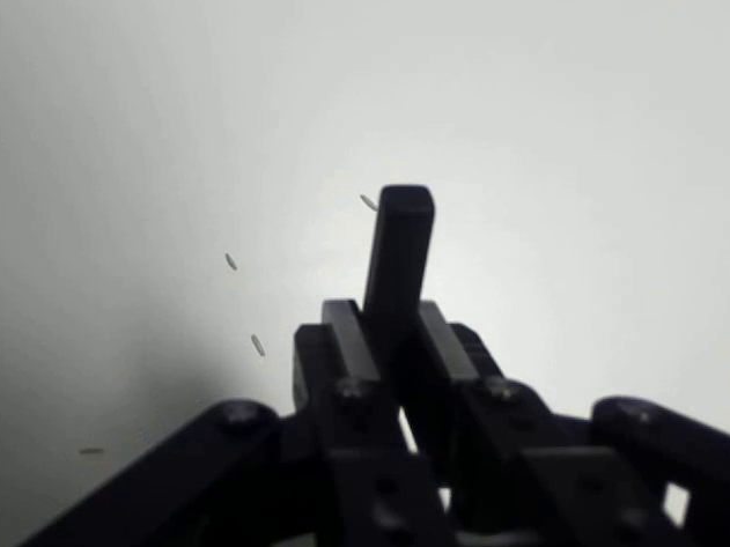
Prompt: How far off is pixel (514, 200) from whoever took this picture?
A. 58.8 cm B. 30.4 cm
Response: B. 30.4 cm

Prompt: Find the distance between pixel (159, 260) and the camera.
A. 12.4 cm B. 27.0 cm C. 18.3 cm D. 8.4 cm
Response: B. 27.0 cm

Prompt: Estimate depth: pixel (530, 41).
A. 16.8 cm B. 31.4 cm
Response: B. 31.4 cm

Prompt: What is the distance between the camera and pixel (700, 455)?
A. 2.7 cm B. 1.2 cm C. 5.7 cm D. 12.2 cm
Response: D. 12.2 cm

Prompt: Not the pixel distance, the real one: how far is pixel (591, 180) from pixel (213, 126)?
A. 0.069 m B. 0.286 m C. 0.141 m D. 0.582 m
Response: C. 0.141 m

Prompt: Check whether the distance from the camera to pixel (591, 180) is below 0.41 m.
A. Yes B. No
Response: A. Yes

